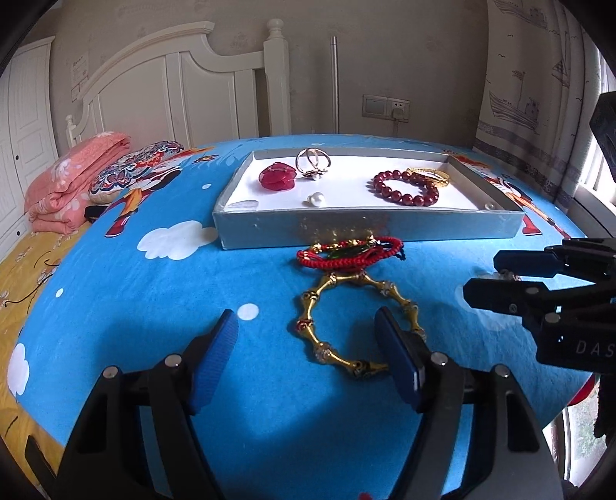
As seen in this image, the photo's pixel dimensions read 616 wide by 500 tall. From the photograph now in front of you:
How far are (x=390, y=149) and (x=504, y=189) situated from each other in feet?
0.740

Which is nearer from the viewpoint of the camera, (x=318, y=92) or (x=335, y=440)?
(x=335, y=440)

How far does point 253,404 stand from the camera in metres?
0.092

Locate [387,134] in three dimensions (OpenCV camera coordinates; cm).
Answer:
(29.9, -44.4, 77.6)

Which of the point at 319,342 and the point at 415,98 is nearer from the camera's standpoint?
the point at 319,342

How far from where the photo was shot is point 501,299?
0.093 meters

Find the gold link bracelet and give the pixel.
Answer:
(348,319)

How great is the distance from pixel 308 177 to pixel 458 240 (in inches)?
7.22

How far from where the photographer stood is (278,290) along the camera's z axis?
0.483 feet

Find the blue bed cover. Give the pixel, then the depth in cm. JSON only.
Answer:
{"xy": [161, 307], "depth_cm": 13.5}

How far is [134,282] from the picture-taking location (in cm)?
15.3

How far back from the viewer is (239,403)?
92 mm

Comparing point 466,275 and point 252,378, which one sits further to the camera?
point 466,275

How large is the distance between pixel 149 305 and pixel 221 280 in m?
0.057

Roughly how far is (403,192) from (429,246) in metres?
0.097

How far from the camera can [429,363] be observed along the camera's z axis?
0.069m

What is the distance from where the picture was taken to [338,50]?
0.603m

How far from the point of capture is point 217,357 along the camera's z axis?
8.7cm

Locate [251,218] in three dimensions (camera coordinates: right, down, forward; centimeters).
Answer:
(-3.9, -2.4, 16.1)
